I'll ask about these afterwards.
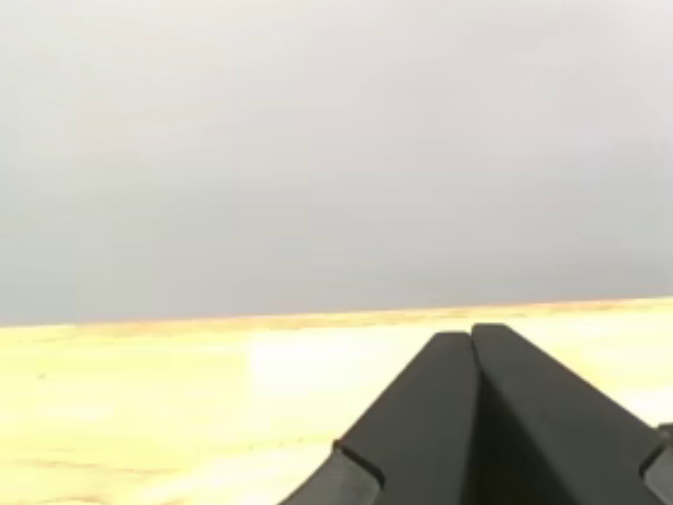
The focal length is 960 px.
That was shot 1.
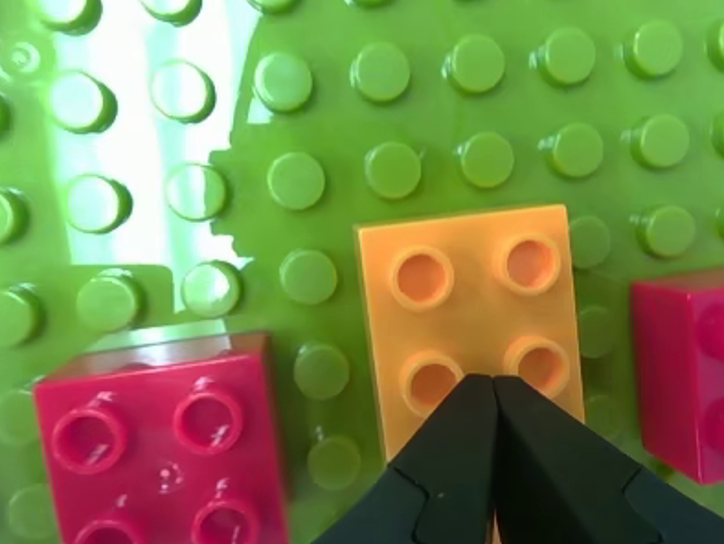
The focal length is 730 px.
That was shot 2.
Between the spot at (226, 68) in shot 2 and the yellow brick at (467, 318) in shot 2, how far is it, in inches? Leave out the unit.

2.2

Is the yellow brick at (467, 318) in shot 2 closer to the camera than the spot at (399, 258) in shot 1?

yes

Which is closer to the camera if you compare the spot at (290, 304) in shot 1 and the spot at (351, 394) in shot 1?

spot at (351, 394) in shot 1

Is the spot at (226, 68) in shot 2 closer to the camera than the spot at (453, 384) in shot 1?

no

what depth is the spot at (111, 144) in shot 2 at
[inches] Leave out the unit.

4.8

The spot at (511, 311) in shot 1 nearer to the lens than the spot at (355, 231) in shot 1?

yes

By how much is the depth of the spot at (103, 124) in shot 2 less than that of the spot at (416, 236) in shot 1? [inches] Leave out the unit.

38.1

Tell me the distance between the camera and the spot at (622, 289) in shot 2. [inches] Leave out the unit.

5.1

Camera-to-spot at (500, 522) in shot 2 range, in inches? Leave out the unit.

3.6

